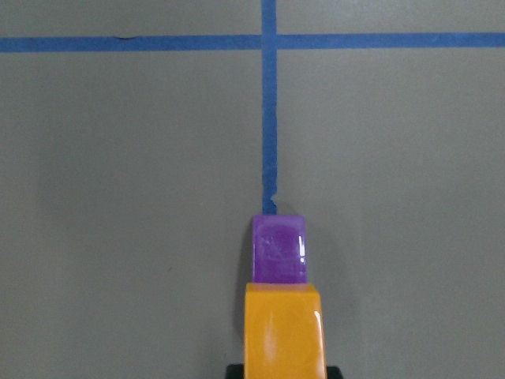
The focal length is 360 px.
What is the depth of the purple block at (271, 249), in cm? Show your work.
Actual size: about 3.0 cm
Endpoints: (252, 249), (305, 249)
Size in the image = 305 - 252 = 53 px
Depth = focal length * actual size / size in the image = 360 * 3.0 / 53 = 20.4 cm
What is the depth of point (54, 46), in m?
0.243
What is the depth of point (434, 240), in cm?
23.7
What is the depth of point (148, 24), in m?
0.242
